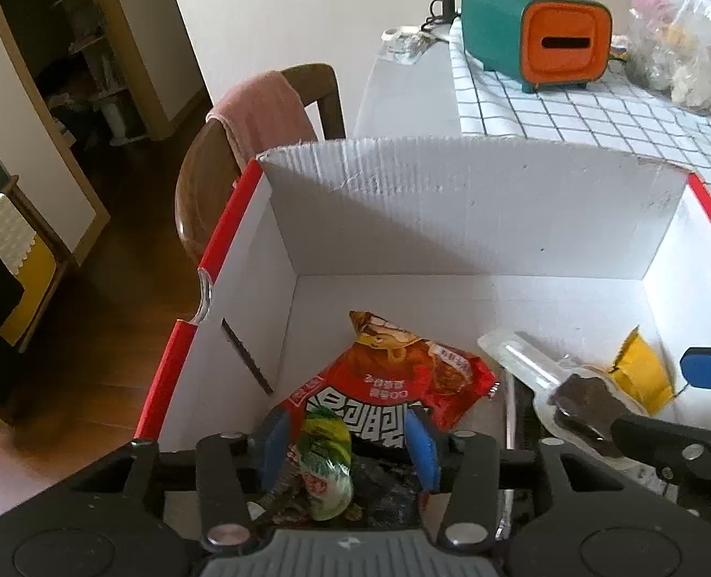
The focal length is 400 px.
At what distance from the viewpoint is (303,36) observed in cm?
83.9

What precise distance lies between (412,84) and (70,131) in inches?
119.76

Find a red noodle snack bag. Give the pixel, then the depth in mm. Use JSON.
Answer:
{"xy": [395, 387], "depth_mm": 203}

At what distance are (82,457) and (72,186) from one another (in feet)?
4.146

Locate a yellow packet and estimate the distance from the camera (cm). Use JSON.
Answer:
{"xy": [643, 370], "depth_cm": 19.7}

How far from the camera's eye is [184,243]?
376mm

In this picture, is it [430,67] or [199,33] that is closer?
[430,67]

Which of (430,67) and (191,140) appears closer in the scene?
(430,67)

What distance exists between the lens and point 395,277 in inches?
11.70

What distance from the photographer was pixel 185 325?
159 mm

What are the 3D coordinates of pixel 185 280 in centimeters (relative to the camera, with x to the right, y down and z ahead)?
(-64.0, -3.9, 143.7)

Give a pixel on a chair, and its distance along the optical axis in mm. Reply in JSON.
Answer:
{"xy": [206, 168], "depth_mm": 435}

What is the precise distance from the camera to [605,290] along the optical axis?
264mm

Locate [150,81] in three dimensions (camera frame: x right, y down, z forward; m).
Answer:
(-1.272, -1.332, 2.071)

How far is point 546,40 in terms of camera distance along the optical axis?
0.423m

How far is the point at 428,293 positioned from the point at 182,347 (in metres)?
0.181

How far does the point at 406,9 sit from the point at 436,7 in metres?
0.074

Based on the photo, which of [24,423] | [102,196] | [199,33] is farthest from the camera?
[102,196]

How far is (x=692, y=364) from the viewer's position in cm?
13.0

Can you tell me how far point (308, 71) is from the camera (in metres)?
0.595

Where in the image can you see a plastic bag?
(677, 49)
